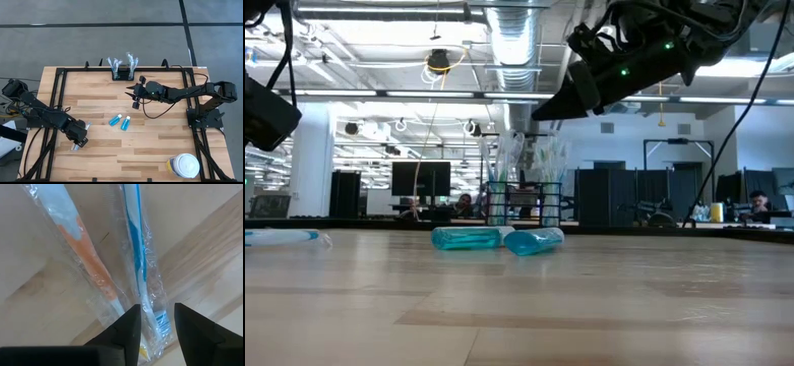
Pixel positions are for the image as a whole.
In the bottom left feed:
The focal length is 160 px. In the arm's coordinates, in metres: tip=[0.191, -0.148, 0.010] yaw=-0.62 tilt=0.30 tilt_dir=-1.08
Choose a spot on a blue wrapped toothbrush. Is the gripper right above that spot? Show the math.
Blue wrapped toothbrush: at (137, 260)
Going straight down, the gripper lands at: (149, 288)
Offset right in the image ≈ -0.011 m
Offset up in the image ≈ 0.027 m
Image right, in the arm's axes = (cos(yaw), sin(yaw)) = (cos(-0.62), sin(-0.62)) = (0.814, -0.581)
Image up, in the arm's axes = (-sin(yaw), cos(yaw)) = (0.581, 0.814)
Move = offset right × image right + offset up × image up = -0.011 × (0.814, -0.581) + 0.027 × (0.581, 0.814) = (0.007, 0.028) m
Target = tip + move = (0.191, -0.148) + (0.007, 0.028) = (0.198, -0.120) m
Length of the move = √(0.007² + 0.028²) = 0.029 m
Lined up (within 0.02 m)? 0.029 ≥ 0.02, so no
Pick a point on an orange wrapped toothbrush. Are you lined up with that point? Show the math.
Orange wrapped toothbrush: at (84, 260)
Going straight down, the gripper lands at: (149, 288)
Offset right in the image ≈ -0.044 m
Offset up in the image ≈ 0.029 m
Image right, in the arm's axes = (cos(yaw), sin(yaw)) = (cos(-0.62), sin(-0.62)) = (0.814, -0.581)
Image up, in the arm's axes = (-sin(yaw), cos(yaw)) = (0.581, 0.814)
Move = offset right × image right + offset up × image up = -0.044 × (0.814, -0.581) + 0.029 × (0.581, 0.814) = (-0.019, 0.049) m
Target = tip + move = (0.191, -0.148) + (-0.019, 0.049) = (0.172, -0.099) m
Length of the move = √((-0.019)² + 0.049²) = 0.053 m
Lined up (within 0.02 m)? 0.053 ≥ 0.02, so no
